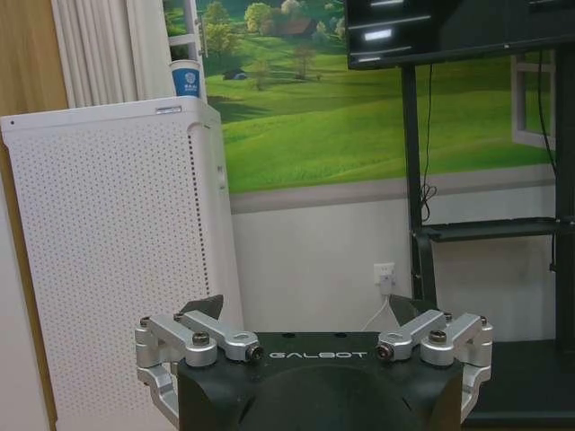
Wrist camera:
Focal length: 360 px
Between the spot at pixel (529, 102) and the spot at pixel (170, 186), which is nearer the lens? spot at pixel (170, 186)
I need the actual distance from the spot at pixel (141, 274) to the spot at pixel (529, 102), not the on-screen one. Measure in feet. 4.8
Is the spot at pixel (90, 411) farther from the camera than the spot at pixel (314, 21), or is it the other way around? spot at pixel (314, 21)
